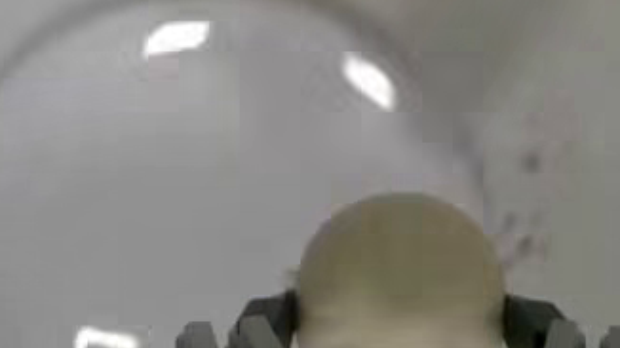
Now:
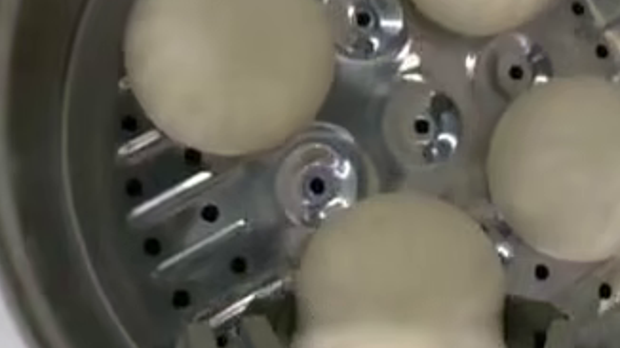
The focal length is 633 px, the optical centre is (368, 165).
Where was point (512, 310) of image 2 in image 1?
on the gripper
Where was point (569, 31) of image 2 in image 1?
out of view
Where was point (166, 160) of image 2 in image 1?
out of view
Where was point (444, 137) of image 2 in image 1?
out of view
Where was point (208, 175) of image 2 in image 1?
out of view
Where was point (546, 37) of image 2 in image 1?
out of view
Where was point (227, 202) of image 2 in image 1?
out of view
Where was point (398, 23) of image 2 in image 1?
out of view
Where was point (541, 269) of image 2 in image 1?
out of view
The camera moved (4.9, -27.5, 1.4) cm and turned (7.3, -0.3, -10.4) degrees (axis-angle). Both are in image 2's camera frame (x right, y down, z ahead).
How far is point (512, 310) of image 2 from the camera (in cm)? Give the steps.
In image 1: it moves with the camera, so can't triangulate
Depth by eye ≈ 22.9 cm
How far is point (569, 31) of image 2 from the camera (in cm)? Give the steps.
In image 1: out of view, so can't triangulate
Depth by eye ≈ 28.4 cm
